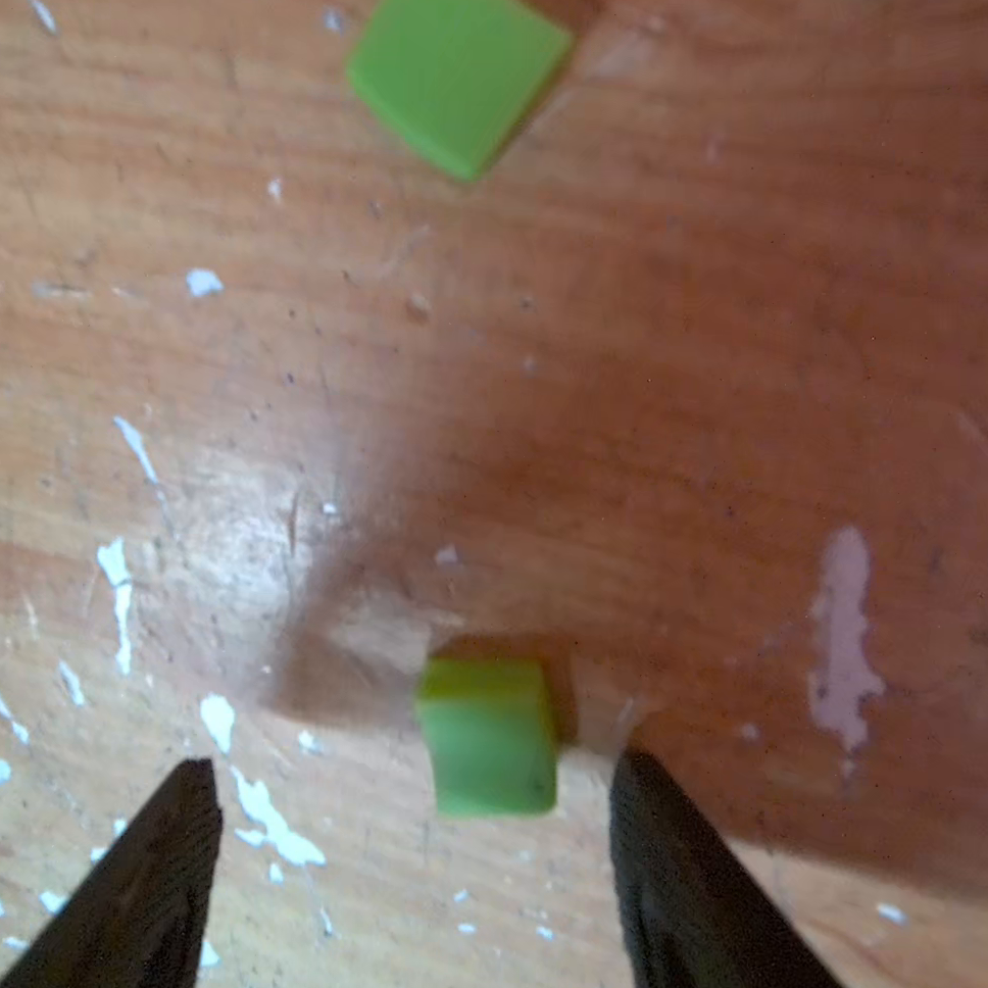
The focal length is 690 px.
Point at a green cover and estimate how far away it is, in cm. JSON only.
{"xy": [454, 59], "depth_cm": 7.0}
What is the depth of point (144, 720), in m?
0.116
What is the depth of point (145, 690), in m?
0.114
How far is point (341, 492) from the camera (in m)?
0.095
